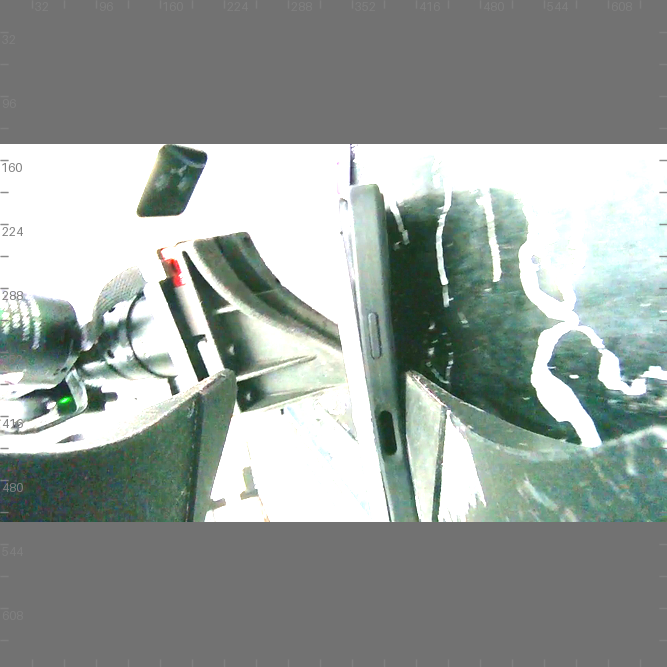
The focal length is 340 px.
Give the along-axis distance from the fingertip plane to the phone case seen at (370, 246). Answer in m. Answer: around 0.023m
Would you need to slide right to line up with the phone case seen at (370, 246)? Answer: yes
